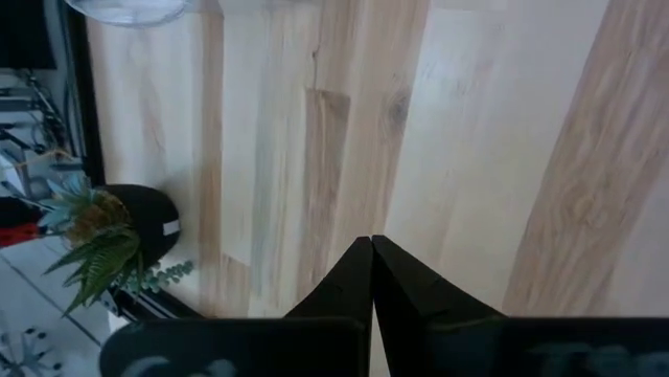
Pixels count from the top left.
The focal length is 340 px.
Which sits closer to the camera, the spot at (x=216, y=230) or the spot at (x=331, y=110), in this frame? The spot at (x=331, y=110)
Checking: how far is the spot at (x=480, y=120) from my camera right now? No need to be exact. Roughly 20 cm
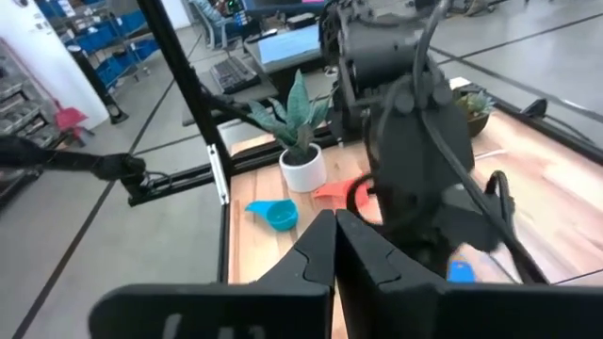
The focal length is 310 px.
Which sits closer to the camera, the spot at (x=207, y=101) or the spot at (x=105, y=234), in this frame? The spot at (x=207, y=101)
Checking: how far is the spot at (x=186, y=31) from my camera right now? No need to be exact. Roughly 536 cm
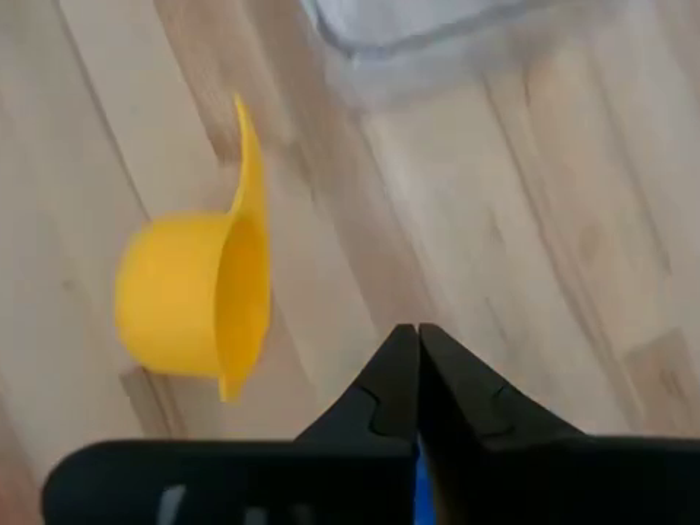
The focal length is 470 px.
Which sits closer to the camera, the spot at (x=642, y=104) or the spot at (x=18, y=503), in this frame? The spot at (x=18, y=503)
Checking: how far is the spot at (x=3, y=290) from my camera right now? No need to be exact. Roughly 24 cm
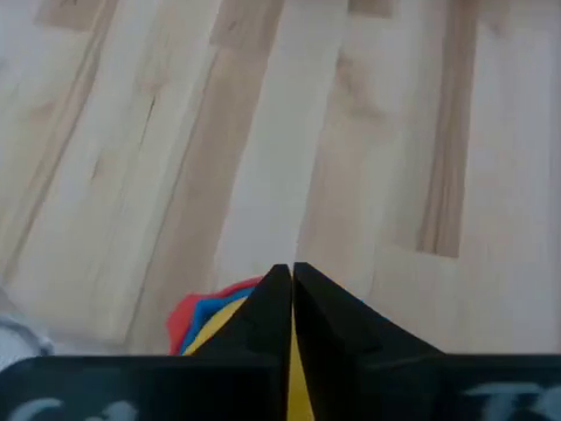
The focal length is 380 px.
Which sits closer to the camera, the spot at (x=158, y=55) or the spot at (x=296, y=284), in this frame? The spot at (x=296, y=284)
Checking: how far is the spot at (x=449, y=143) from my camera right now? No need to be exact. Roughly 23 cm
